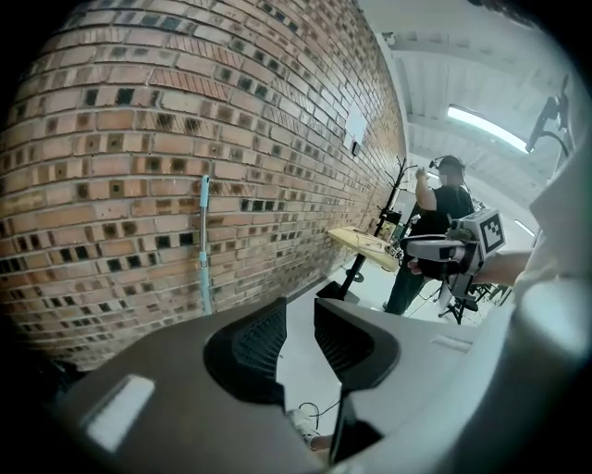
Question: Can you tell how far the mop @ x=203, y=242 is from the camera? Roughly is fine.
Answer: 44 cm

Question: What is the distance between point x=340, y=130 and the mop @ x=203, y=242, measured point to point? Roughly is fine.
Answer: 93 cm

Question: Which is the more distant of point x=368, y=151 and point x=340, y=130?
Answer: point x=368, y=151

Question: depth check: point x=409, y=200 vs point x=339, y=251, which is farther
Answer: point x=409, y=200

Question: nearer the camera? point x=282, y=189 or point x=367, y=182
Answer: point x=282, y=189

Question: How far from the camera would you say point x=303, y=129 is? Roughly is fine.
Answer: 55 cm

